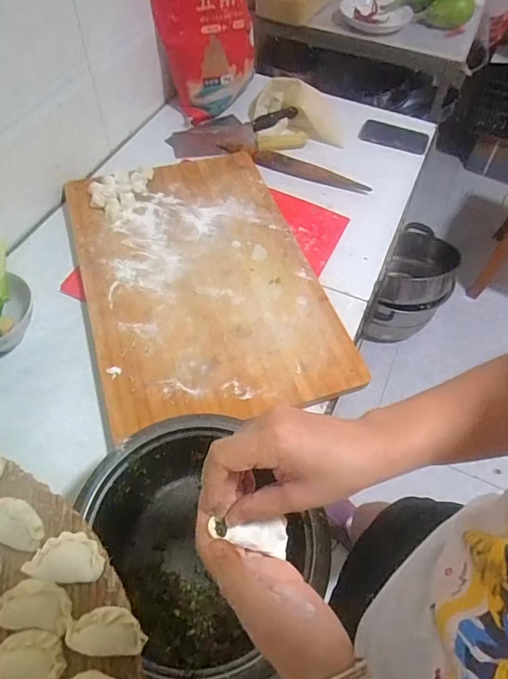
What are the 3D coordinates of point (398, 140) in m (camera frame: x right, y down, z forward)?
(0.333, -0.457, 1.074)

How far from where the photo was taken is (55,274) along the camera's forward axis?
2.641 feet

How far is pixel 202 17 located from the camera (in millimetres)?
989

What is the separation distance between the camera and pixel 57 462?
0.626 m

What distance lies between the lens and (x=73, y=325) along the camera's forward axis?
734 millimetres

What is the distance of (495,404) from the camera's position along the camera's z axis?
347 millimetres

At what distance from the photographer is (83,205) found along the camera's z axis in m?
0.854

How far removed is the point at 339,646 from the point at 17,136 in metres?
0.872

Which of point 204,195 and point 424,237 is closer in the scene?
point 204,195

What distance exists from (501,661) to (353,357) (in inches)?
19.15

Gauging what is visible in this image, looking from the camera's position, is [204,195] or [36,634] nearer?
[36,634]

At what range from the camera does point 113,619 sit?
1.135ft

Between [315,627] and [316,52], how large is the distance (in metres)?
1.568

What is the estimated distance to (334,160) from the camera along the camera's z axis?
3.341 feet

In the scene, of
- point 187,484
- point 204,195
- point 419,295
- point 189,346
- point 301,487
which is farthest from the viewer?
point 419,295

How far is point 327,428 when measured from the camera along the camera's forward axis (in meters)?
0.306

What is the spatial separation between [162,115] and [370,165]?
0.487 metres

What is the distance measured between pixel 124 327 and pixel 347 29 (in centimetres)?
117.7

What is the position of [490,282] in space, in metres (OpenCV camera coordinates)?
(0.844, -0.203, 1.669)

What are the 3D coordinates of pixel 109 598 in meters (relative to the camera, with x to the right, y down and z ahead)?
(-0.116, 0.208, 0.376)

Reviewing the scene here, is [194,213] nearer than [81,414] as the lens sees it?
No

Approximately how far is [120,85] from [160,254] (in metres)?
0.457

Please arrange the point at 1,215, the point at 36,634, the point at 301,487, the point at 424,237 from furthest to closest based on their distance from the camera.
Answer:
the point at 424,237 > the point at 1,215 > the point at 36,634 > the point at 301,487
